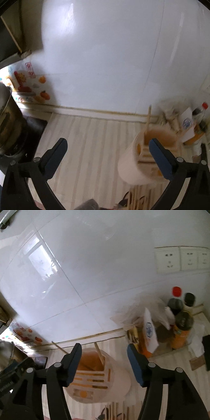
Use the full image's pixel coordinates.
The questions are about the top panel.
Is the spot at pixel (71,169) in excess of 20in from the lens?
No
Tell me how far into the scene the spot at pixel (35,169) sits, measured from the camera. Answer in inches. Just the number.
1.9
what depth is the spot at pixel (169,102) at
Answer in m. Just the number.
0.341
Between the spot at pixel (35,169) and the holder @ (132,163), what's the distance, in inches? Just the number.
7.1
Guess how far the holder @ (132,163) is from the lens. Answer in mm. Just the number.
172
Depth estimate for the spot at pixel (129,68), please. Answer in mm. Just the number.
287
